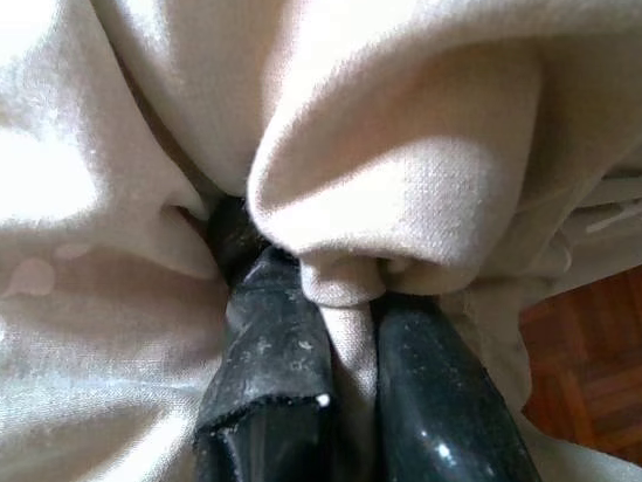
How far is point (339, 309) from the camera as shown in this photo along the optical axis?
0.063 metres

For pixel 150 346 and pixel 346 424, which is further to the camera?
pixel 150 346

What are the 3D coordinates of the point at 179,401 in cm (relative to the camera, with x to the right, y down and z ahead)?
(-2.6, 2.9, 8.5)

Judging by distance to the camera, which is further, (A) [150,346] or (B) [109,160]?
(A) [150,346]

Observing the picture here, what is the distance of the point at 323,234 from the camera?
5.7 centimetres

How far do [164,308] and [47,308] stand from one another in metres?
0.018

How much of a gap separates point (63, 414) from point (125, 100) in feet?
0.180

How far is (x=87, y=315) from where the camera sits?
7.9 cm

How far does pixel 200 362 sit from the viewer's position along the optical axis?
8.8 cm

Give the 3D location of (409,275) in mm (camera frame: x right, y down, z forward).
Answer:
(12, 5, 63)

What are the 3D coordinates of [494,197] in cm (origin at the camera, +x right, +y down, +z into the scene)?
(2.1, -0.5, 5.6)

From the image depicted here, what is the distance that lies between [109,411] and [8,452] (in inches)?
0.73

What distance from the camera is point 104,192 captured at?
0.201 ft

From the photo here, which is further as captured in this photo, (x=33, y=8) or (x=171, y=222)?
(x=171, y=222)

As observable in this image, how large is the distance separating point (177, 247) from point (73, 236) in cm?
1.6

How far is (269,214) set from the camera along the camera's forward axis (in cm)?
6.1

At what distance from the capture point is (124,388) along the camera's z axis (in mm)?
83

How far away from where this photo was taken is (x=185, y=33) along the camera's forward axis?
5.6 cm

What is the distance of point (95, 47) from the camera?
0.057m

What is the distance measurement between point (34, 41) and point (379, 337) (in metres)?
0.056

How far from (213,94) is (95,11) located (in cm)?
1.6
